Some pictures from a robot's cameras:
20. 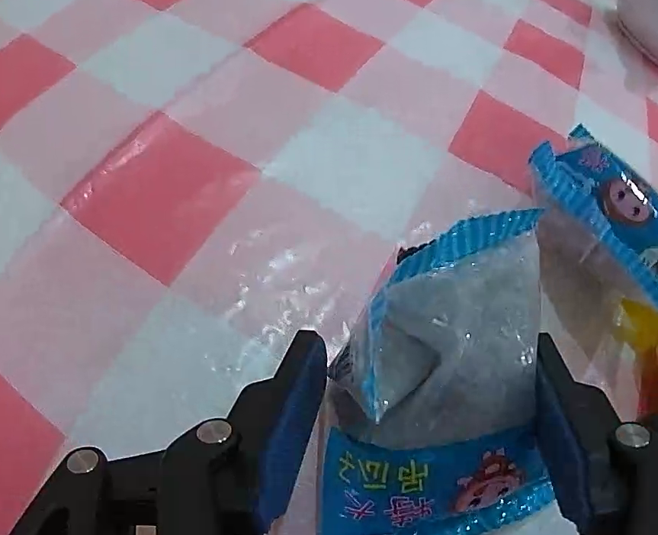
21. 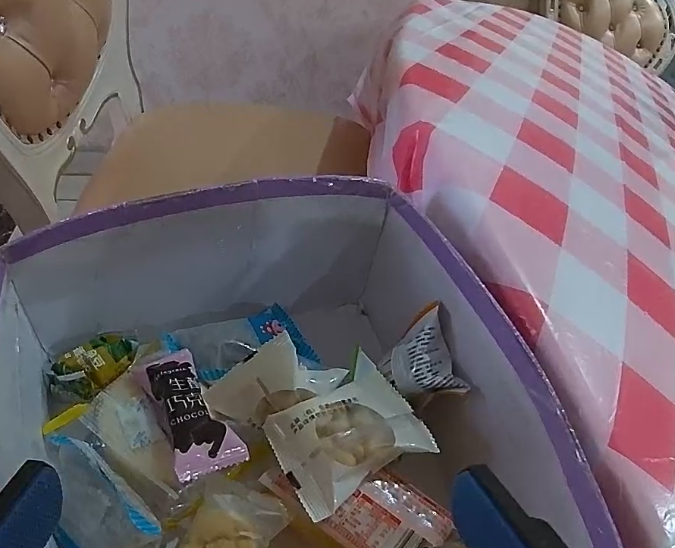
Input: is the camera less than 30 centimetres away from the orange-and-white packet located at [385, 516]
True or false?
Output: true
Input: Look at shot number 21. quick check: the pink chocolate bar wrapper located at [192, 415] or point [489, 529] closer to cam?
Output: Point [489, 529], it seems.
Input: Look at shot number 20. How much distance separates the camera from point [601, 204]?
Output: The depth is 14.1 centimetres.
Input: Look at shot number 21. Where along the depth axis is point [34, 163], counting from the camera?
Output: About 43.4 centimetres.
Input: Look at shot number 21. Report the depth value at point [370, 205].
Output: 28.9 centimetres, roughly.
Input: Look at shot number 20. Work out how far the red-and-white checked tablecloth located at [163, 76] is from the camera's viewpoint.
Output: Looks like 18.5 centimetres.
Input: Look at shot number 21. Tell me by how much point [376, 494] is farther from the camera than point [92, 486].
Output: Point [376, 494] is 4.2 centimetres farther back.
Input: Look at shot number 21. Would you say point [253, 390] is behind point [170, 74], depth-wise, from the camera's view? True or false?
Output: false
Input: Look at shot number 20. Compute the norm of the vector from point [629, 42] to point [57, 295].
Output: ~43.3 centimetres
